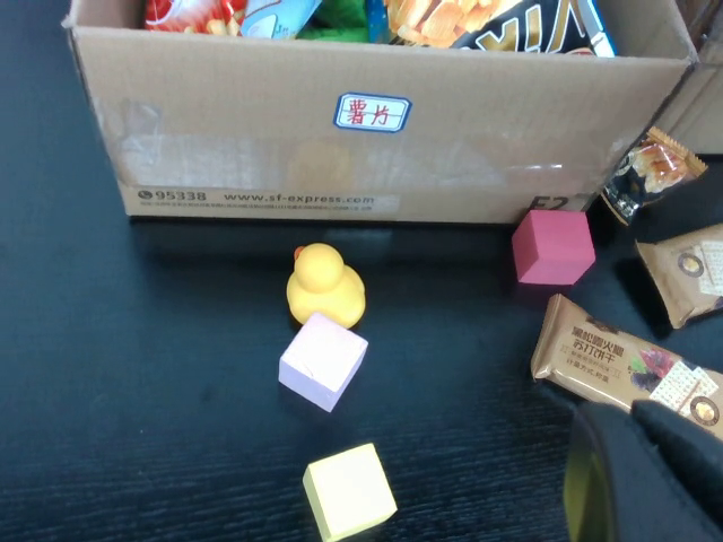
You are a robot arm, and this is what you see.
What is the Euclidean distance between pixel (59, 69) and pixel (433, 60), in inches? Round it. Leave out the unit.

12

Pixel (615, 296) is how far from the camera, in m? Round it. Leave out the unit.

0.47

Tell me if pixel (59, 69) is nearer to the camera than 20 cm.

No

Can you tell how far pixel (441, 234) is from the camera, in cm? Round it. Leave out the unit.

48

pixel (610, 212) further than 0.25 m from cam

Yes

